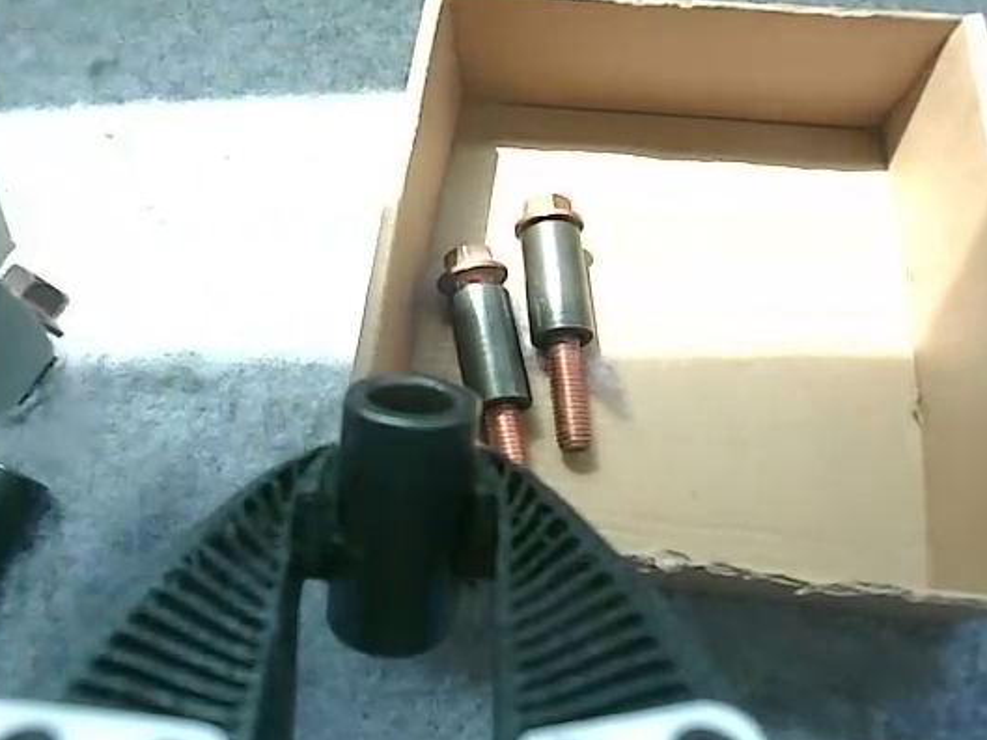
How far should the jaws open to grab the black sleeve? Give it in m. A rough figure will do. Digits only. -> 0.02
Please give distance of the cardboard box at [424, 142] from the black sleeve at [396, 565]. Give it in m. A rough figure will do. Digits only. -> 0.14
which one is more distant the cardboard box or the black sleeve -> cardboard box
